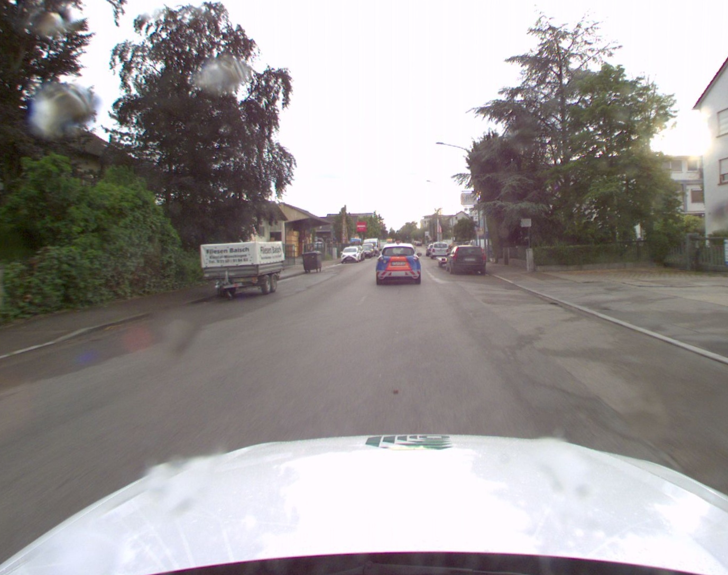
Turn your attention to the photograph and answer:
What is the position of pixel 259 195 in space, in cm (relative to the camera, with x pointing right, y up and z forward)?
(-463, 417, 2342)

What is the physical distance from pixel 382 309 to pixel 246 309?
377 centimetres

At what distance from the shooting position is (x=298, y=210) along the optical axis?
2753 inches

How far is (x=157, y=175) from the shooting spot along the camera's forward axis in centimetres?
2416

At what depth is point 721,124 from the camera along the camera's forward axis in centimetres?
2775

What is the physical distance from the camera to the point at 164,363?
7.71 meters

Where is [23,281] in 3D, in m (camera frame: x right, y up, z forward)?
(-7.60, 0.18, 12.19)

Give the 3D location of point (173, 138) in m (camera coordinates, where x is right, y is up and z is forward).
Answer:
(-8.92, 6.99, 24.41)

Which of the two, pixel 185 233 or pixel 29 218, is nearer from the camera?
pixel 29 218

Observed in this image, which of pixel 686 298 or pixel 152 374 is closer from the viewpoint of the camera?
pixel 152 374

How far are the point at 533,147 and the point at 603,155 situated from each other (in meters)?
3.69

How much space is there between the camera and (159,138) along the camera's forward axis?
23.5 m

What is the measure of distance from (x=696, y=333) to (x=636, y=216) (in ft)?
55.9

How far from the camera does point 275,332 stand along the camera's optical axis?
9.49 m

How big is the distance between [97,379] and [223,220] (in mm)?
17132

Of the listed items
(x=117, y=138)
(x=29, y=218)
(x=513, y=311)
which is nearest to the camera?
(x=513, y=311)

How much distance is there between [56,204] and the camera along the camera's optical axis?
14.3m

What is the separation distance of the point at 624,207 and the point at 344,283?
1361 centimetres

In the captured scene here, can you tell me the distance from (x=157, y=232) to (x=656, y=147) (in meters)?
24.8

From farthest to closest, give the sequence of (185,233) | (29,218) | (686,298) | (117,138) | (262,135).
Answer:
1. (117,138)
2. (262,135)
3. (185,233)
4. (29,218)
5. (686,298)

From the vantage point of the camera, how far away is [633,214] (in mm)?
22837

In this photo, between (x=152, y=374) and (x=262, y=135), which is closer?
(x=152, y=374)

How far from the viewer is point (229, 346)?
8.60 metres
